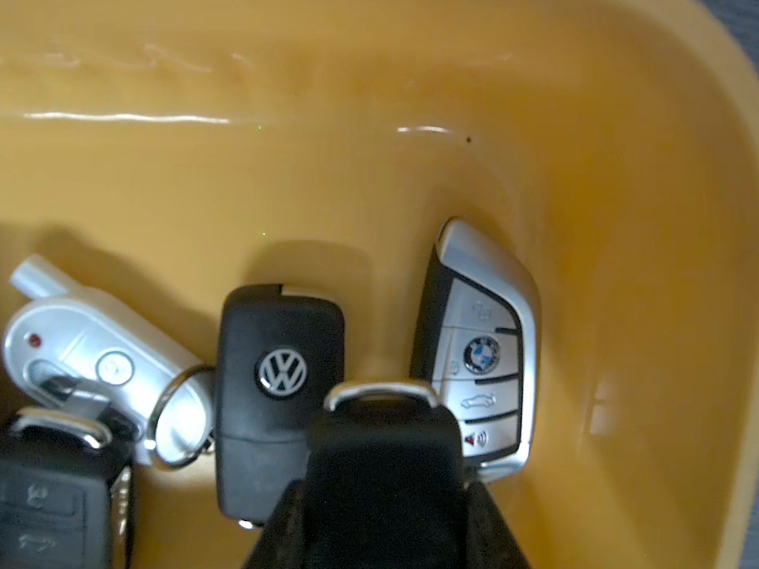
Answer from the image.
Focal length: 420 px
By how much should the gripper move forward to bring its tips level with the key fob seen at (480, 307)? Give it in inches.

1.4 in

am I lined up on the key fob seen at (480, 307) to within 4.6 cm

yes

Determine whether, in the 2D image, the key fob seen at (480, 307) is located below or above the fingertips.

above

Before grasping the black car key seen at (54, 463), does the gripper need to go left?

yes

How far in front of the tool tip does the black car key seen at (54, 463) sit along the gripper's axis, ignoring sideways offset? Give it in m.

0.005 m

